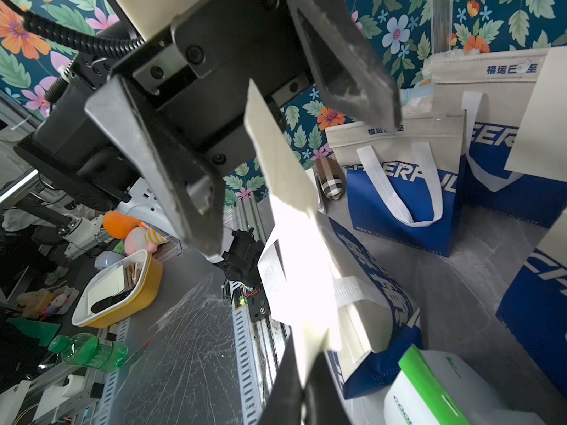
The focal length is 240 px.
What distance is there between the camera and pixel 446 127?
0.943ft

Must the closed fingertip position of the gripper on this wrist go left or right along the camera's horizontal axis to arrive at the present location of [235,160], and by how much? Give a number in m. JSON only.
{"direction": "left", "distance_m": 0.036}

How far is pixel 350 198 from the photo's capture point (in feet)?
1.594

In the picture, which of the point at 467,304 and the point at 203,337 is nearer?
the point at 467,304

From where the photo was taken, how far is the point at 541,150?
282 mm

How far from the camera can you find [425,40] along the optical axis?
2.231ft

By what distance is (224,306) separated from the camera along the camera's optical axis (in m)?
0.603

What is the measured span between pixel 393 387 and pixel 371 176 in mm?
277

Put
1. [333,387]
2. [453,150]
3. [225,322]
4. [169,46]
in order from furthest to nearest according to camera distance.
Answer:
[225,322], [453,150], [169,46], [333,387]

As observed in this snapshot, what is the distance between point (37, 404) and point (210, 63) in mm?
992

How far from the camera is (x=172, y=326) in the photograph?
2.131 ft

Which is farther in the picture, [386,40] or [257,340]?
[386,40]

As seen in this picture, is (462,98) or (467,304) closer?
(462,98)

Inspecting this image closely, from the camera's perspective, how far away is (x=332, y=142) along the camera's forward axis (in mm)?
397

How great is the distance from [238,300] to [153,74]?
0.548 m

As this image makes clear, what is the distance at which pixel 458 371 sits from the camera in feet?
0.715

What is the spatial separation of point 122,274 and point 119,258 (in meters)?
0.115

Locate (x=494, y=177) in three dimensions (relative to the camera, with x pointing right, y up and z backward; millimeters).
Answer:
(330, 51, -352)

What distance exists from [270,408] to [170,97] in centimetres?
13.4

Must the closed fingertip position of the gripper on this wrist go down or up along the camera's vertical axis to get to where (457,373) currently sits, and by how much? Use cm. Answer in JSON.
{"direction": "down", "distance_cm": 8.8}

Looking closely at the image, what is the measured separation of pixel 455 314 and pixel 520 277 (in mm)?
147

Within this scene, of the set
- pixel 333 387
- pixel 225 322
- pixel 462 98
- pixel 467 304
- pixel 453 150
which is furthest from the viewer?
pixel 225 322

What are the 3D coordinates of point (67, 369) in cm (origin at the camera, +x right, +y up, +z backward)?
(-60.0, -40.7, -71.1)

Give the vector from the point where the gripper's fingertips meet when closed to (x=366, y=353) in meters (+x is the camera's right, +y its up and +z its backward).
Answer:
(0.064, -0.060, -0.101)

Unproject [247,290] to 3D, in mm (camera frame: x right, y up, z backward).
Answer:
(-85, -177, -592)

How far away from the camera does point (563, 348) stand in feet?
0.762

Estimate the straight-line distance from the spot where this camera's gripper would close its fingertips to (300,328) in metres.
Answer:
0.026
